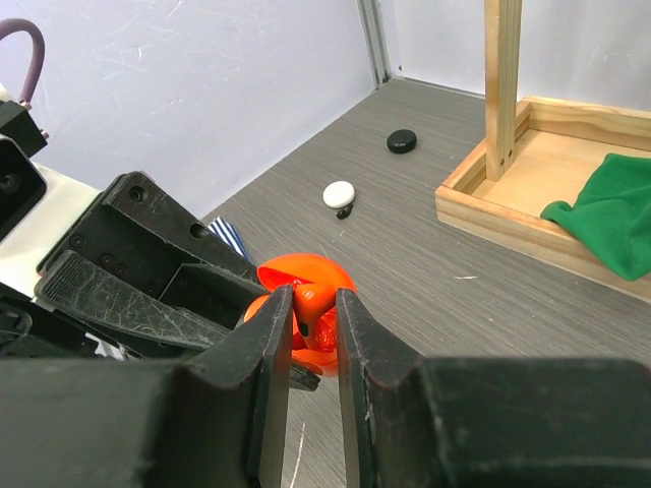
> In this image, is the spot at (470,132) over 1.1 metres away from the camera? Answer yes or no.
no
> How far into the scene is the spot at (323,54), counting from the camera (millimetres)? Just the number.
774
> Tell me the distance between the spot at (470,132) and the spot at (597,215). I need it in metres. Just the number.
0.293
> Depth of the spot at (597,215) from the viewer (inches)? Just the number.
15.5
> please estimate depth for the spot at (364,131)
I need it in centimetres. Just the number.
73.2
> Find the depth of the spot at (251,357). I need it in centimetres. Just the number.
8.2
